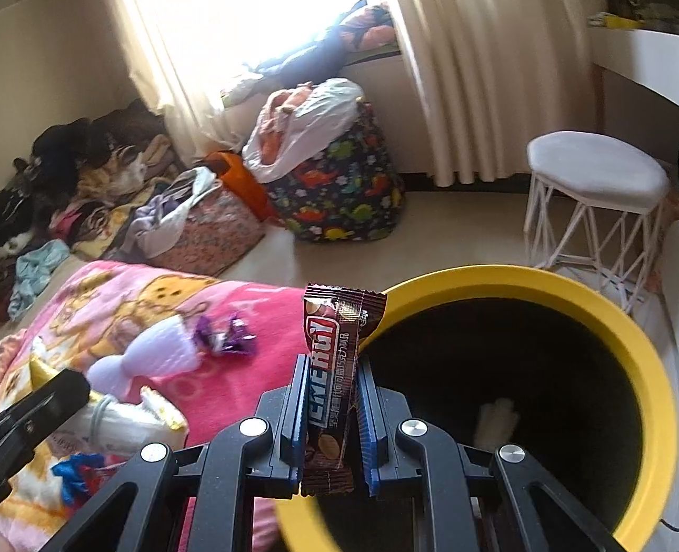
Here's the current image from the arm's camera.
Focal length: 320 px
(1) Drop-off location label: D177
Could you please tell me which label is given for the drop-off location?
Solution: The drop-off location label is D177.
(2) Which object has the greater depth, point (599, 223) or point (99, 138)?
Solution: Point (99, 138).
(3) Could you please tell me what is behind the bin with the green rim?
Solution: The rim is yellow; a white stool is behind it.
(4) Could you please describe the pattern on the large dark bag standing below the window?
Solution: It has a colourful print of dinosaur-like shapes on a dark background.
(5) What's the additional depth of point (229, 84) compared with point (381, 135) (centimetres)? Round it. Say it as you would aloud.
Solution: Thirty centimetres.
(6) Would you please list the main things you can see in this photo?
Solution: I can see a gripper holding a wrapped bar, a round bin, a pink patterned blanket with wrapped items on it, bags, piles of clothes, curtains and a stool.
(7) Work out how much farther point (371, 214) lies from the camera than the candy bar at (336, 376) does. In centimetres, please. Round it. Say it as you would aloud.
Solution: One hundred nine centimetres.
